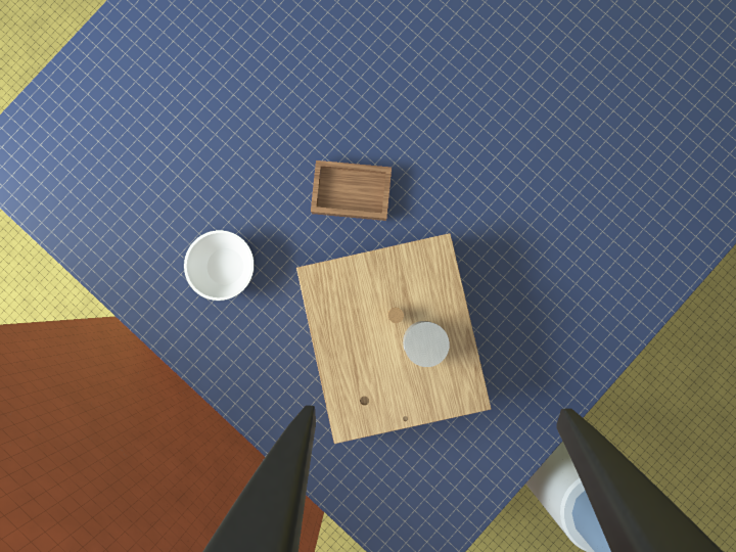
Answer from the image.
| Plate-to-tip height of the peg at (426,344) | 1 inch |
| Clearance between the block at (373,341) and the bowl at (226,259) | 2 inches |
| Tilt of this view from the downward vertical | 3° |
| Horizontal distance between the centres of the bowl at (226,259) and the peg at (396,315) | 8 inches |
